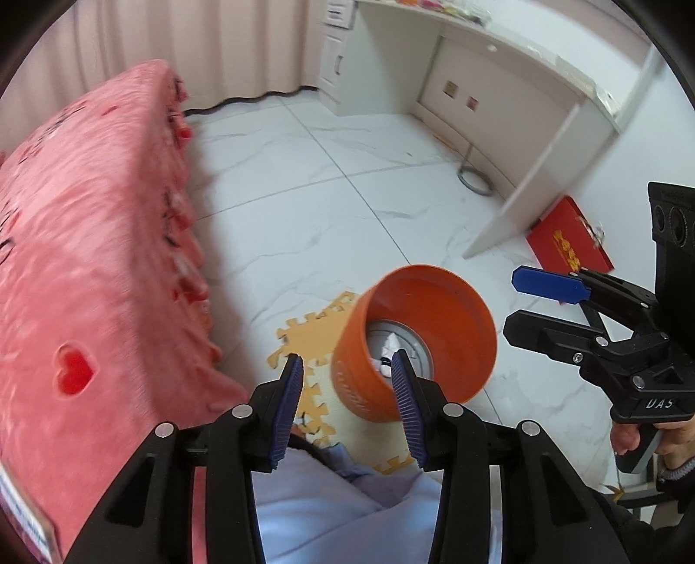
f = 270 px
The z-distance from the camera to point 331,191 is 93.3cm.
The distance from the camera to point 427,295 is 47.5cm.
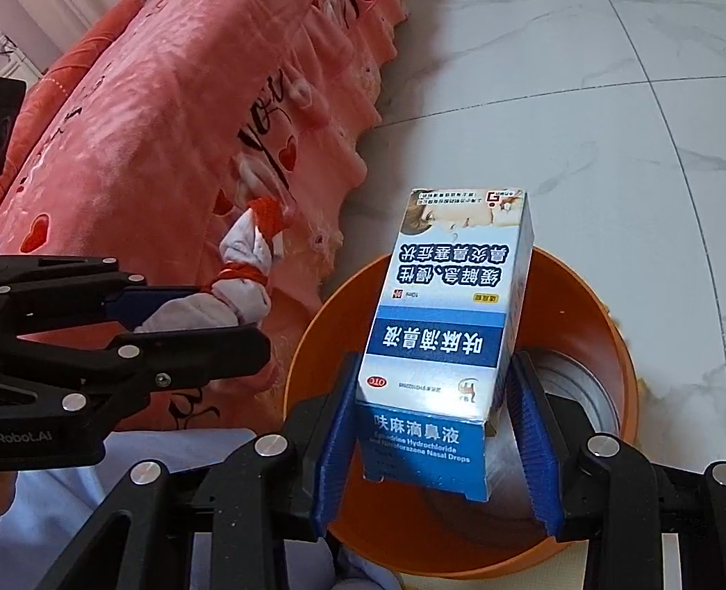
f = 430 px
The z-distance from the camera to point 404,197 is 81.7cm.
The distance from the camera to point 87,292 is 15.3cm.
